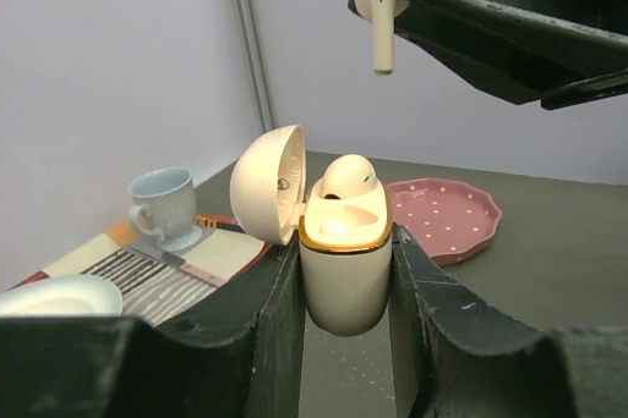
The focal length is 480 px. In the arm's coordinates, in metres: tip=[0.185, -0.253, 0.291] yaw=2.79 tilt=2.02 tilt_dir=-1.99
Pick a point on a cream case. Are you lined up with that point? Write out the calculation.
Cream case: at (342, 220)
Where the gripper would land, going straight down: (347, 236)
Error right in the picture: about 0.002 m
Error up in the picture: about -0.026 m (measured in the arm's xy plane; from this camera angle, the point appears above the landing spot)
Picture right, in the arm's axes = (cos(yaw), sin(yaw)) = (cos(2.79), sin(2.79)) = (-0.939, 0.344)
Picture up, in the arm's axes = (-sin(yaw), cos(yaw)) = (-0.344, -0.939)
Move = error right * picture right + error up * picture up = 0.002 * (-0.939, 0.344) + (-0.026) * (-0.344, -0.939) = (0.007, 0.025) m
Target = tip + move = (0.185, -0.253) + (0.007, 0.025) = (0.192, -0.228) m
Distance to move = sqrt(0.007^2 + 0.025^2) = 0.026 m
Lined up (within 0.02 m)? 0.026 >= 0.02, so no
